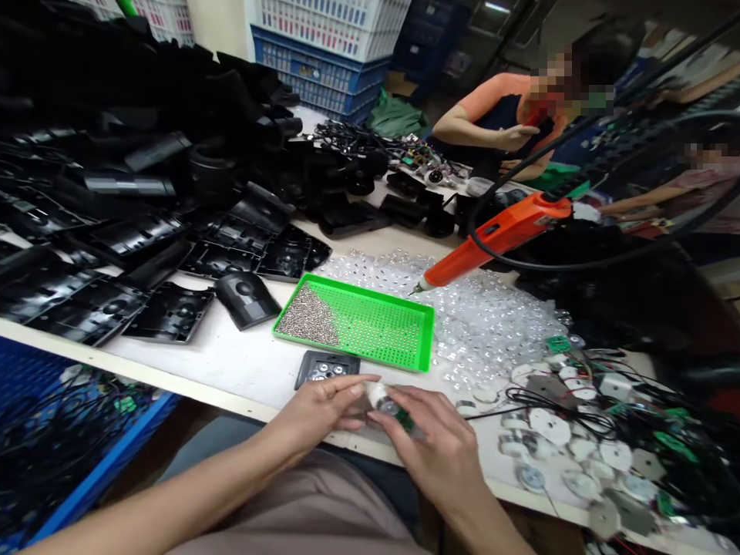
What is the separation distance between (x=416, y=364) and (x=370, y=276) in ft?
0.72

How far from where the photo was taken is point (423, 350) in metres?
0.41

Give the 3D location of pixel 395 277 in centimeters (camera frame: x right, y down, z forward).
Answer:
(4.9, -0.1, 49.1)

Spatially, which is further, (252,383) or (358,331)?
(358,331)

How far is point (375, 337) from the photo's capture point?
1.338ft

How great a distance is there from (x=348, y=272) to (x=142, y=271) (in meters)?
0.32

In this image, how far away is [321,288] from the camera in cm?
43.4

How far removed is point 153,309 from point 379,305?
1.146ft

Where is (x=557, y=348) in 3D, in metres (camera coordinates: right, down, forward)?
(0.330, 0.166, 0.465)

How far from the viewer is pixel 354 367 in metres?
0.35

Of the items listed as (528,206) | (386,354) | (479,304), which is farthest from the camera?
(479,304)

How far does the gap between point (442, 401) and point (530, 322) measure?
0.33 m

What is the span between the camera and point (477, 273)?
1.973 ft

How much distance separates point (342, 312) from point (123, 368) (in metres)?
0.31

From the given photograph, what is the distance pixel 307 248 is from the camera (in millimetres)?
440

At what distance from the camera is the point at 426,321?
456mm

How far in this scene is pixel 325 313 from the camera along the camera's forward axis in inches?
15.92

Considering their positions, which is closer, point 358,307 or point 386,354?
point 386,354

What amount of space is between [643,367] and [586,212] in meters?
0.67

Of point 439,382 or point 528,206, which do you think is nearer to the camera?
point 528,206

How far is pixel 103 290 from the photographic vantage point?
0.31 m

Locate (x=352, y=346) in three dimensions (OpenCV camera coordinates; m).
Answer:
(-0.028, 0.144, 0.383)

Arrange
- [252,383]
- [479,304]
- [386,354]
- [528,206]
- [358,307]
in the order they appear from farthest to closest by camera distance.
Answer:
[479,304]
[358,307]
[386,354]
[252,383]
[528,206]
